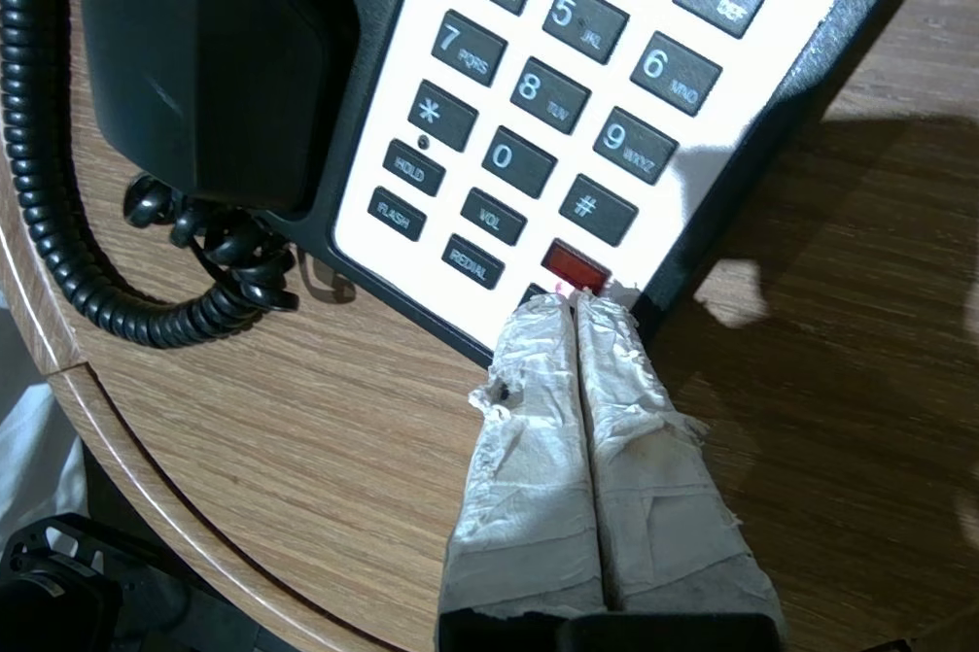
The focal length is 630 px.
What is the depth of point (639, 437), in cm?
9.2
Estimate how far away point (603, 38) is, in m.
0.11
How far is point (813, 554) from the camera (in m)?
0.17
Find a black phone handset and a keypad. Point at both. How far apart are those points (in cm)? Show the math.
Black phone handset: at (184, 118), depth ≈ 11.9 cm
Keypad: at (550, 95), depth ≈ 11.7 cm
Offset in the image plane ≈ 7.0 cm
Depth offset = 11.9 - 11.7 = 0.2 cm
Straight-line distance = √(offset in the image plane² + depth offset²) = √(7.0² + 0.2²) = 7.0 cm
